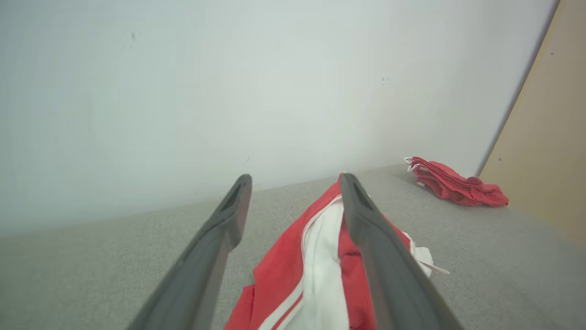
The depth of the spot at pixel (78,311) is 0.180 metres.
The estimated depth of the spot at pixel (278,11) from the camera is 0.415 metres.
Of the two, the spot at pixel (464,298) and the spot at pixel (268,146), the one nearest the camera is the spot at pixel (464,298).
